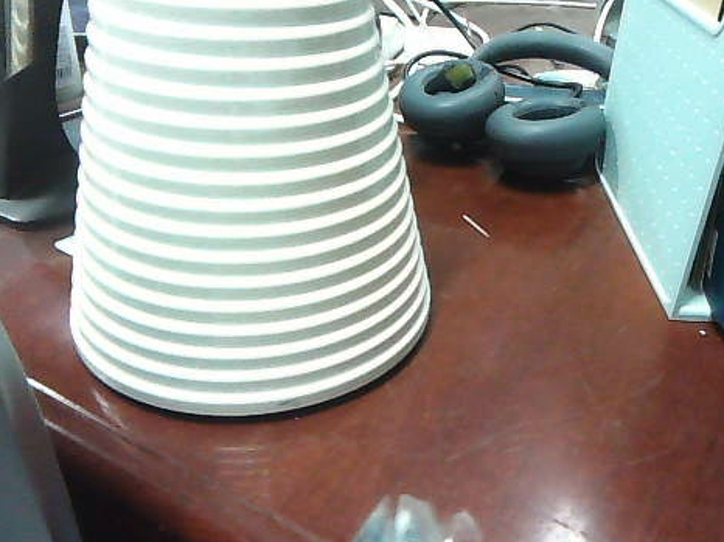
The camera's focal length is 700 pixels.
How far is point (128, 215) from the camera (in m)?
0.258
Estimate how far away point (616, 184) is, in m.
0.486
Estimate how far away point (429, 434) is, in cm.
28.2
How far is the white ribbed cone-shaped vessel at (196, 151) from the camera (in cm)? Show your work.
Actual size ≈ 12.4 cm
Edges: (80, 151), (401, 151)
Apparent size = 401 − 80 = 321 px
Distance from the camera = focal length × actual size / apparent size = 700 × 12.4 / 321 = 27.0 cm
